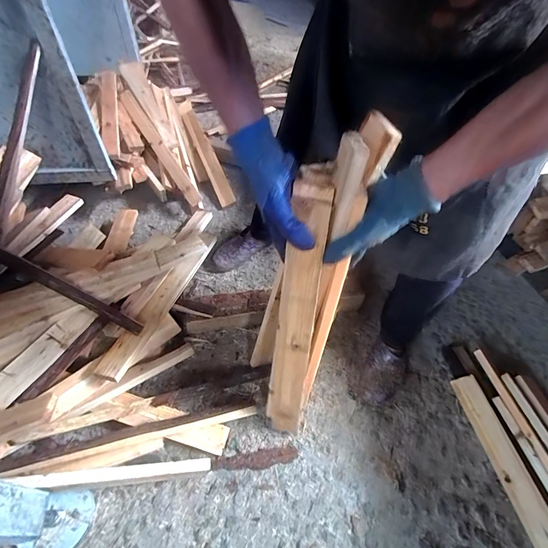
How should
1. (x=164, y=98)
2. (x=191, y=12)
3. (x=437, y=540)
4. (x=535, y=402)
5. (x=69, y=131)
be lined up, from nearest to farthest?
(x=191, y=12), (x=437, y=540), (x=535, y=402), (x=69, y=131), (x=164, y=98)

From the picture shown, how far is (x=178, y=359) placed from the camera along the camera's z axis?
68.6 cm

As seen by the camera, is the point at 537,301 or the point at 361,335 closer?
the point at 361,335

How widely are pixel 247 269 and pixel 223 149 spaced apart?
21.24 inches

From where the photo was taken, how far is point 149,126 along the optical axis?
1094 mm

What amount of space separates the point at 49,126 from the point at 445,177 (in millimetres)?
928

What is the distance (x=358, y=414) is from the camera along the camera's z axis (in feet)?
2.312

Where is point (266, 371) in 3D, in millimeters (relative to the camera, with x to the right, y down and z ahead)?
(-18, 220, 737)

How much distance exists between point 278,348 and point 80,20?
1.424 m

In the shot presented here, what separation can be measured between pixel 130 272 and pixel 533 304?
3.436 ft

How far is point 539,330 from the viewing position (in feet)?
2.829

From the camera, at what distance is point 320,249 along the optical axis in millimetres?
433

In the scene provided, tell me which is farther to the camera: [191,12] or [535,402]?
[535,402]

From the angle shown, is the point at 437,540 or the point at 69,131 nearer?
the point at 437,540

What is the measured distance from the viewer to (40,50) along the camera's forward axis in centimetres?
67.5

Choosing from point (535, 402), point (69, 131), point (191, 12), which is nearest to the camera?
point (191, 12)

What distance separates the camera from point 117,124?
995 millimetres

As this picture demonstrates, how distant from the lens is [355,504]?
0.605m

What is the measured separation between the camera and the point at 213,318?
0.763 metres

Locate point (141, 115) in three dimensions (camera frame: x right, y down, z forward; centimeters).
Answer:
(-44.6, -53.5, 110.1)

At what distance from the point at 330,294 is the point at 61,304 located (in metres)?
0.530

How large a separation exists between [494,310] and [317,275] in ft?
2.351

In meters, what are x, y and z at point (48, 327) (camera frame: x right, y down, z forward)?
(-0.441, 0.103, 0.641)
